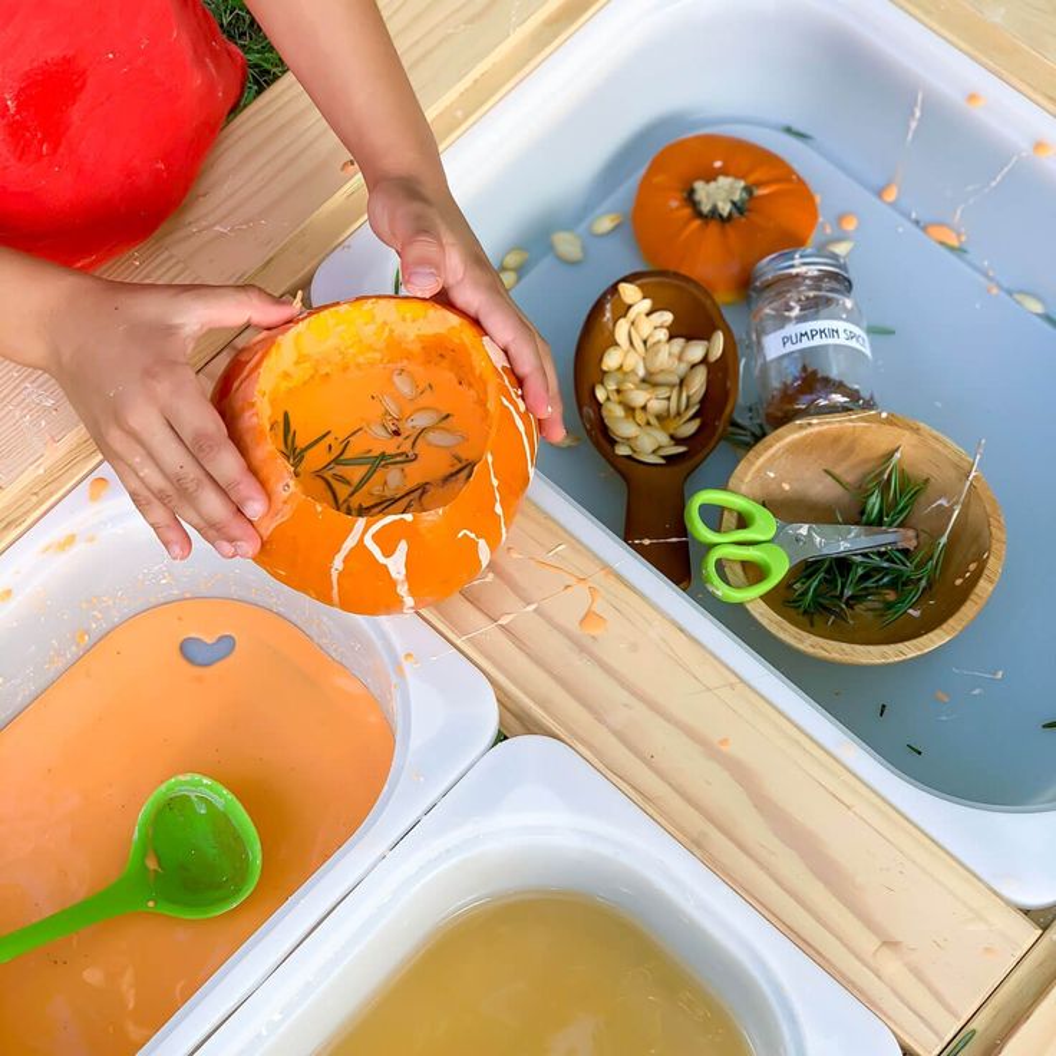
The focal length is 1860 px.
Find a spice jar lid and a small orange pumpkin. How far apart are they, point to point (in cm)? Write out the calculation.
Spice jar lid: pixel (798, 266), depth ≈ 105.6 cm
Small orange pumpkin: pixel (380, 449), depth ≈ 86.7 cm
Difference in the image plane ≈ 24.9 cm
Depth difference = 105.6 − 86.7 = 18.9 cm
Distance = √(difference in the image plane² + depth difference²) = √(24.9² + 18.9²) = 31.3 cm
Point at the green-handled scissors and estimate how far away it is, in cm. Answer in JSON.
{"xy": [775, 543], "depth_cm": 98.9}
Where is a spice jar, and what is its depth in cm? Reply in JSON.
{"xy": [808, 337], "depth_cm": 104.1}
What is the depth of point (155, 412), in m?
0.861
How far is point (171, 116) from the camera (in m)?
0.998
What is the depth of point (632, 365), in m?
1.058
